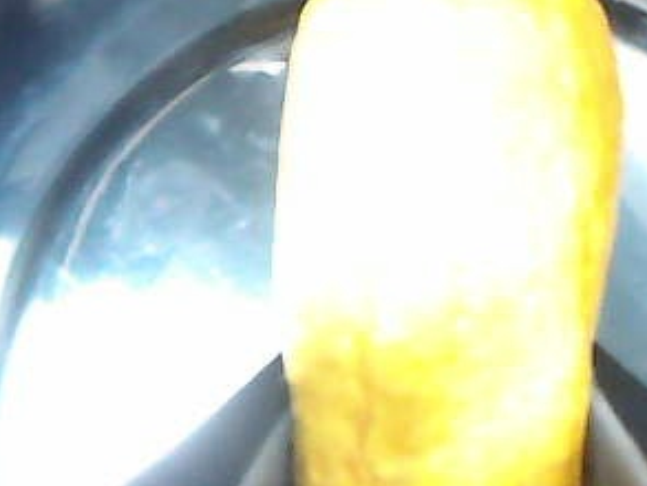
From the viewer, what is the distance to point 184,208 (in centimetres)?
17.9

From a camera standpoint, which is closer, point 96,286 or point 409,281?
point 409,281

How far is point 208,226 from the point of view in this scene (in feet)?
0.585

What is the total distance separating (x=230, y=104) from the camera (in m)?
0.177

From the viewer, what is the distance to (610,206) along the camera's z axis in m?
0.107

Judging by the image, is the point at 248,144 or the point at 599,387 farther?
the point at 248,144

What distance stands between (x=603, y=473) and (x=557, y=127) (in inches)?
1.46

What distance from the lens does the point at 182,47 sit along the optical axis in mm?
170

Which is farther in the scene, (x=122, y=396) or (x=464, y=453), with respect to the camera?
(x=122, y=396)

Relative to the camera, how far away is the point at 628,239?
7.02 inches

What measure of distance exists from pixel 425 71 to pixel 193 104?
0.084 m

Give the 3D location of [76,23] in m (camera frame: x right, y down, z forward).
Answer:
(-0.038, -0.034, 0.158)

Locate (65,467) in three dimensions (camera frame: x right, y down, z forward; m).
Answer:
(-0.044, 0.038, 0.181)

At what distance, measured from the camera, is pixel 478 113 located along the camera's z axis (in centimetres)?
10.1

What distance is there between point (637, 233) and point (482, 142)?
0.289 feet

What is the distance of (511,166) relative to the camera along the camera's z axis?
0.331ft

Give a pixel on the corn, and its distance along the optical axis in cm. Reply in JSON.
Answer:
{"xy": [449, 303], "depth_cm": 10.1}

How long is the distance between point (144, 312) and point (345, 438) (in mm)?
82
